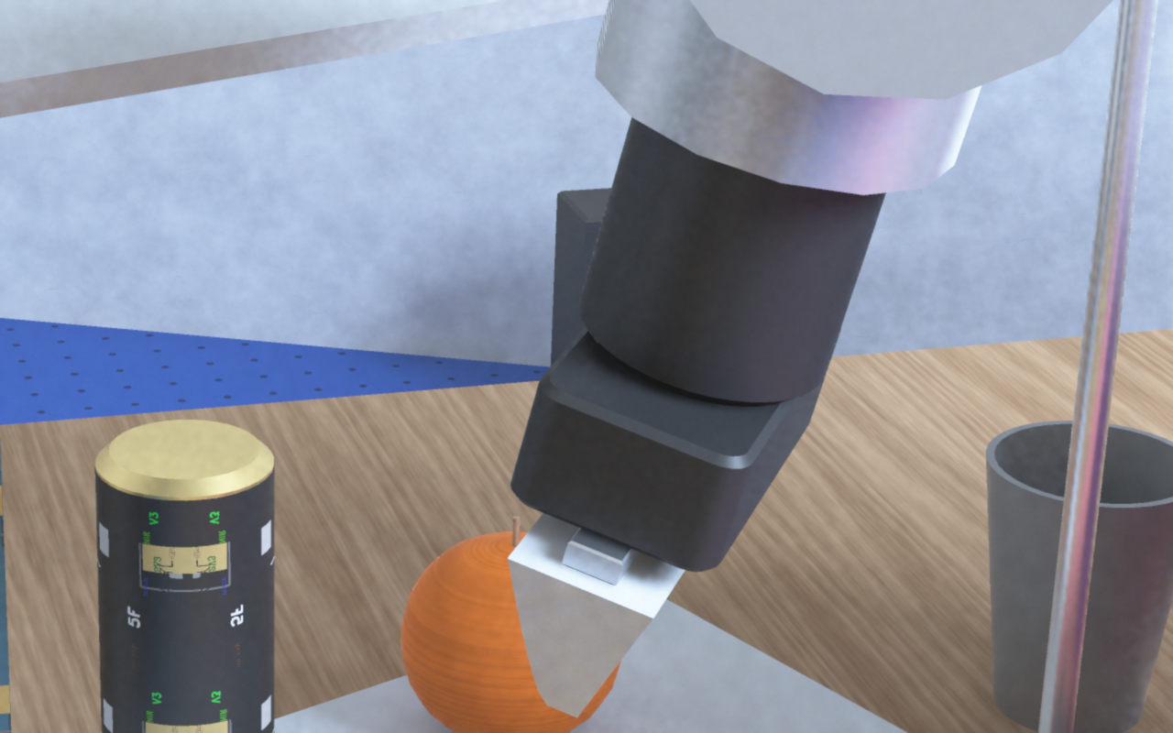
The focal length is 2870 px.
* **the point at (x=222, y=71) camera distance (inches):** 25.3
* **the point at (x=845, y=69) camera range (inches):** 20.1
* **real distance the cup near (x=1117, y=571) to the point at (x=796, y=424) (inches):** 15.3
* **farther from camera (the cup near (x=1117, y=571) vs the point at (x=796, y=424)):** cup near (x=1117, y=571)
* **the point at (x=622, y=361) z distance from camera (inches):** 22.9
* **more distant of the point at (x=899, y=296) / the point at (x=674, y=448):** point at (x=899, y=296)
